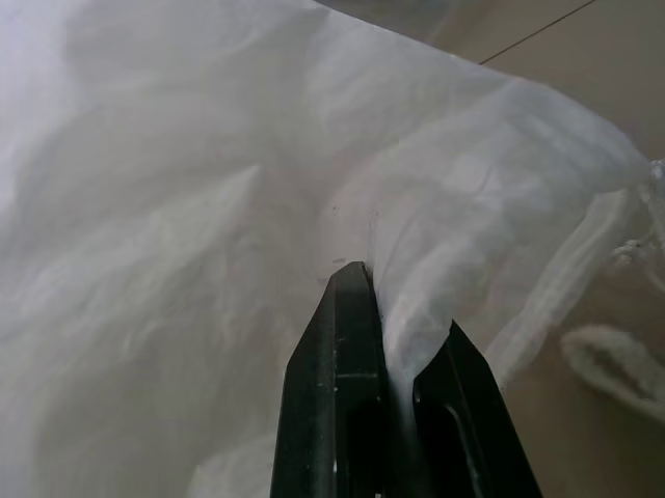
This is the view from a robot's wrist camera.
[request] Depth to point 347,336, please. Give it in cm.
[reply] Roughly 6.2 centimeters.
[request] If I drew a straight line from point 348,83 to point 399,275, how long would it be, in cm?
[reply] Estimated: 9.0 centimeters.
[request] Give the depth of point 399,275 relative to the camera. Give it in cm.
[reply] Approximately 6.9 centimeters.
